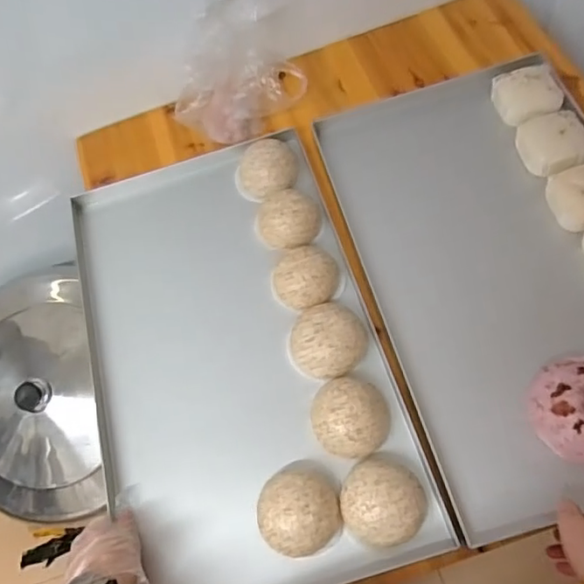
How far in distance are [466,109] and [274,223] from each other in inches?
13.54

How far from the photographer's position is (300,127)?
85.6 cm

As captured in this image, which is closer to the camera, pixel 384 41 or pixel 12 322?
pixel 384 41

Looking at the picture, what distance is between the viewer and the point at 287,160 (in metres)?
0.777

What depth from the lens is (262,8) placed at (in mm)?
846

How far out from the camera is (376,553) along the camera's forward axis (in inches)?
23.33

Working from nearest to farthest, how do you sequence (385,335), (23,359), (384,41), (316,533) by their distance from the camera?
(316,533), (385,335), (384,41), (23,359)

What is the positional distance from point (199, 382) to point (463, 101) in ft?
1.960

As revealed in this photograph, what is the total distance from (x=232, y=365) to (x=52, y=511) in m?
0.559

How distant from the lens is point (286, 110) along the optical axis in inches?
34.06

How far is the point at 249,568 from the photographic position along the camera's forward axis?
84.6 cm

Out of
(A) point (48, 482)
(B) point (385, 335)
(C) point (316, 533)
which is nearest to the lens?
(C) point (316, 533)

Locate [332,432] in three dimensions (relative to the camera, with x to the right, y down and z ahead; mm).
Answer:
(45, 155, 602)

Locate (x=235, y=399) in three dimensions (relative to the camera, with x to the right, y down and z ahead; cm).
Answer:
(-9.3, 17.8, 89.9)

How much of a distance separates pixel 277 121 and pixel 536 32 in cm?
42.8

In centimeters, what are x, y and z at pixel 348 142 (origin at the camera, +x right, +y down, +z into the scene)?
(8.6, -22.9, 84.2)

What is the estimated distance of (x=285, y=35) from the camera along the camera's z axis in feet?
2.879

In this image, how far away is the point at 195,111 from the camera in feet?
2.683

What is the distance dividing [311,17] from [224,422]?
66.7 centimetres

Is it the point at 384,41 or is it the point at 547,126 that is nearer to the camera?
the point at 547,126

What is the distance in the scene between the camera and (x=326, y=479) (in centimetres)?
59.9

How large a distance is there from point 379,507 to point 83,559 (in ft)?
0.997

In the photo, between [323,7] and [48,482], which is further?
[48,482]
